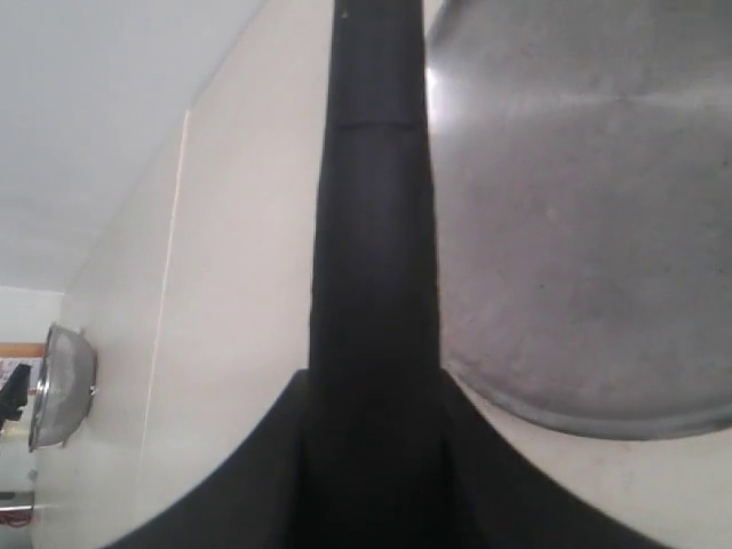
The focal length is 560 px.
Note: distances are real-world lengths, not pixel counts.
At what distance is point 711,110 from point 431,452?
0.12 metres

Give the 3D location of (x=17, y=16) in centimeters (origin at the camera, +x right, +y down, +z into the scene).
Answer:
(-34.8, -23.7, 57.1)

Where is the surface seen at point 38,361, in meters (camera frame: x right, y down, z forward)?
(-0.585, 0.197, 1.022)

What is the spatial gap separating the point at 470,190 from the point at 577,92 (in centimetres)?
5.2

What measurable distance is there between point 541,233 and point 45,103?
71.8 centimetres

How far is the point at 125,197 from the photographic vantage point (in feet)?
3.18

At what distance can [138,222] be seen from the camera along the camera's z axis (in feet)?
2.85

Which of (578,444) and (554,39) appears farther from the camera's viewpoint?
(554,39)

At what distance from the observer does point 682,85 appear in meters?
0.16

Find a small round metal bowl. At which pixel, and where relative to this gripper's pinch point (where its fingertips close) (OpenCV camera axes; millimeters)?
(62, 384), offset (-488, 180, 797)

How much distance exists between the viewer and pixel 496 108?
216mm

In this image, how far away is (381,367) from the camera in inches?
3.13

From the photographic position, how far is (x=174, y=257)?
64.4 centimetres

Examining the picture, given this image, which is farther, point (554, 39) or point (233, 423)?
point (233, 423)

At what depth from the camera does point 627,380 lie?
149 mm

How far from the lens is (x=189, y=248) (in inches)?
23.57

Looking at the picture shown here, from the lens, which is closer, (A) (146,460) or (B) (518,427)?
(B) (518,427)

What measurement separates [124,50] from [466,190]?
0.54 meters
